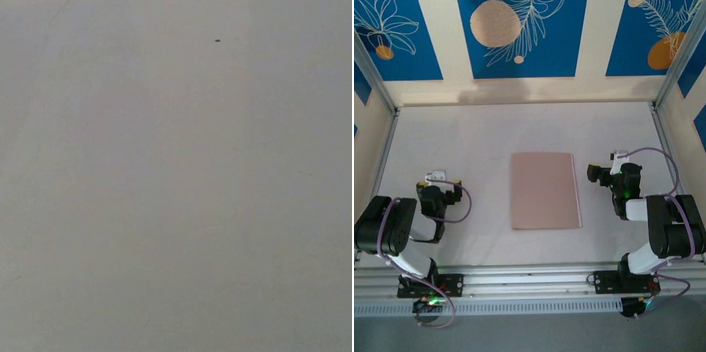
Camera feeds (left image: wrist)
How do pixel 125,341 and pixel 270,84 compare, which is closer to the camera?
pixel 125,341
How do pixel 157,304 and pixel 330,128 compare, which is closer to the camera?
pixel 157,304
How do pixel 28,198 and pixel 44,0 compare, which is closer to the camera?
pixel 28,198
Can you tell how far pixel 107,302 is from the camera?
0.165 m
